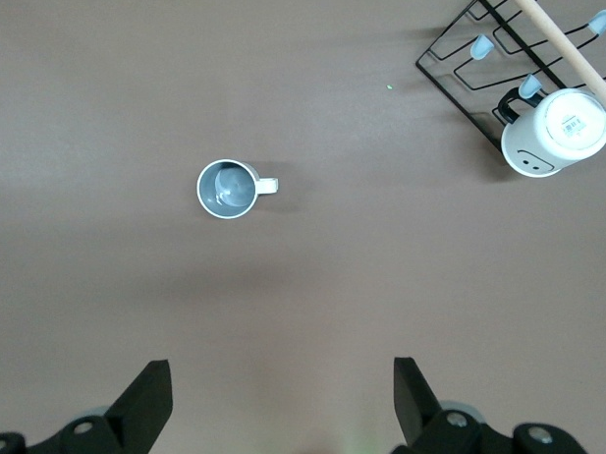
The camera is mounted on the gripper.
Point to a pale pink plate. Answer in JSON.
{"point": null}

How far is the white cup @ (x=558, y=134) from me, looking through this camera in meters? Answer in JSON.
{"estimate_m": 0.438}

